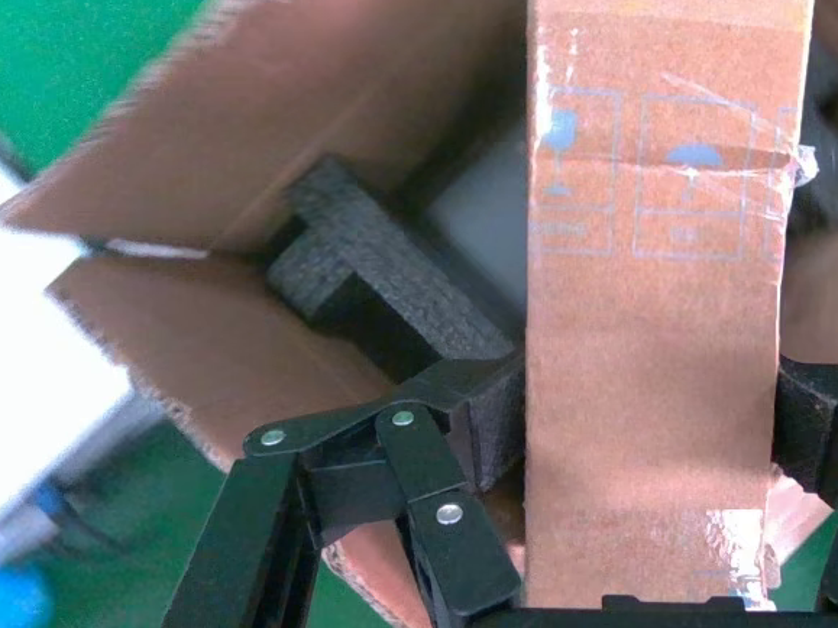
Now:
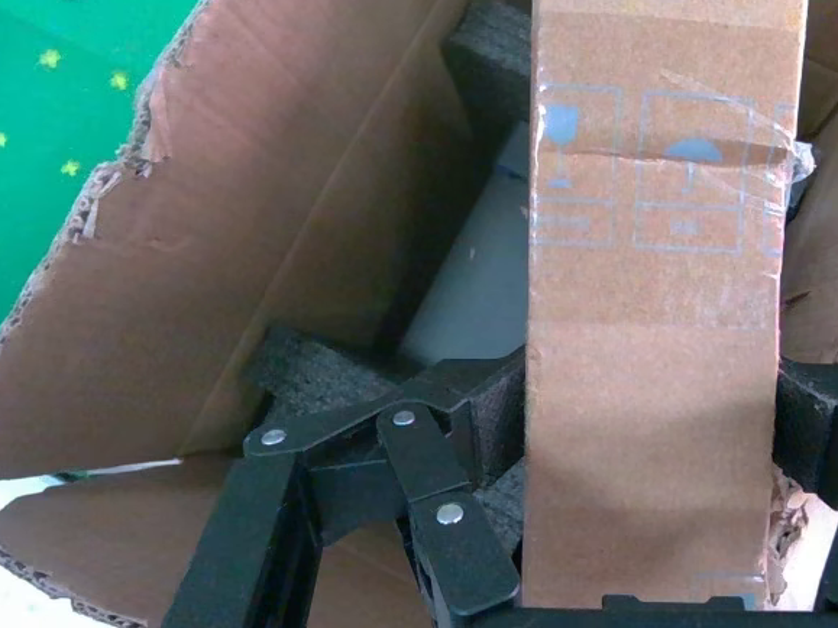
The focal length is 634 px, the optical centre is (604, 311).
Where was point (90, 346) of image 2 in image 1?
[176, 141]
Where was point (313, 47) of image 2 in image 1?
out of view
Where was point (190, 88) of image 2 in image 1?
out of view
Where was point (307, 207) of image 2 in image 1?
[392, 55]
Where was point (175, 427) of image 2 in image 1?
[216, 225]
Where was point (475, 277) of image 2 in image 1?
[516, 163]
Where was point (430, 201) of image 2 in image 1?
[496, 75]
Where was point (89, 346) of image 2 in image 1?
[176, 141]
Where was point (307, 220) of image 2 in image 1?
[387, 67]
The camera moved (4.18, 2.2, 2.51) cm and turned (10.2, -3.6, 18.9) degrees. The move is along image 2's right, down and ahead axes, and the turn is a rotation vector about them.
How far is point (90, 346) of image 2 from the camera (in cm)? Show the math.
Same point in image 1: (176, 141)
Lens distortion: small
Without the rotation = (176, 141) rotated by (-10.2, 3.6, -18.9) degrees = (224, 392)
Shift in x = 224 - 90 = 134 px
Pixels from centre = 224 - 604 = -380 px
Depth = (focal length * move right - pixels from centre * move ahead) / shift = (634 * 4.18 - (-380) * 2.51) / 134 = (2650.12 - (-953.8)) / 134 = 3603.92 / 134 = 26.9 cm
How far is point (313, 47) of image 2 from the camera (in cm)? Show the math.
Same point in image 1: out of view, so can't triangulate
Depth by eye ≈ 31.1 cm
